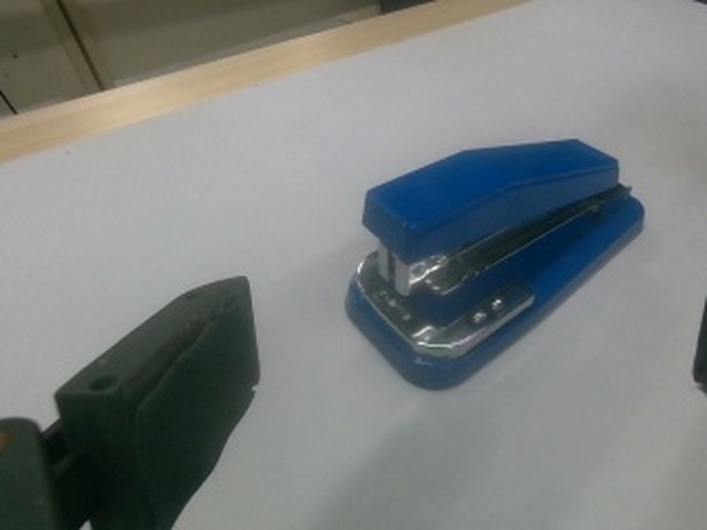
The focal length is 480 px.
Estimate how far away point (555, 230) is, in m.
0.185
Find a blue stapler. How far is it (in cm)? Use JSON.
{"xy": [507, 219], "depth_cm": 15.5}
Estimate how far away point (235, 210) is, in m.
0.219
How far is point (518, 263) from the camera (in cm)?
17.5
